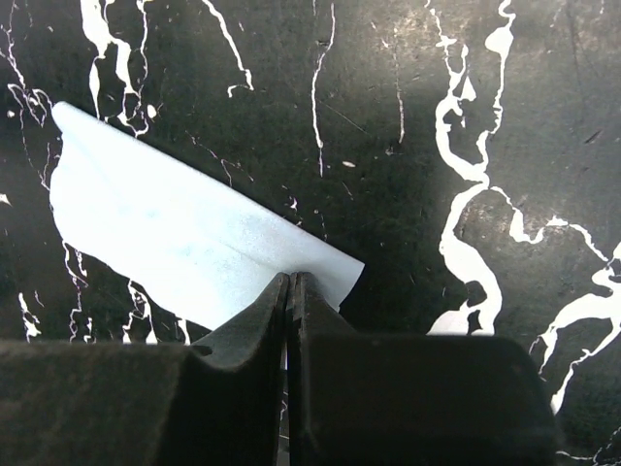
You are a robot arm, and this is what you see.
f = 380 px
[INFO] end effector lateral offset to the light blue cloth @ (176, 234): Left 0.049 m.
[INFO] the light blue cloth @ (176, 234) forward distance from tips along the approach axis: 0.022 m.
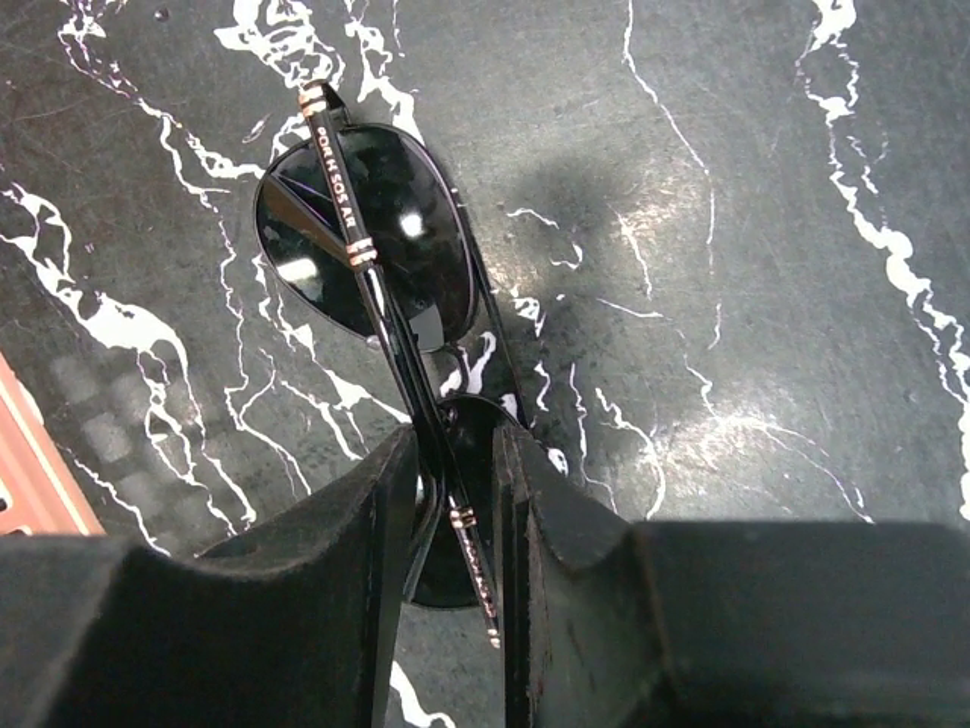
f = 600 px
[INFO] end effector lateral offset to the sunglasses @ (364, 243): Left 0.020 m.
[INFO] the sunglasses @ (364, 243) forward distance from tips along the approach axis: 0.032 m.
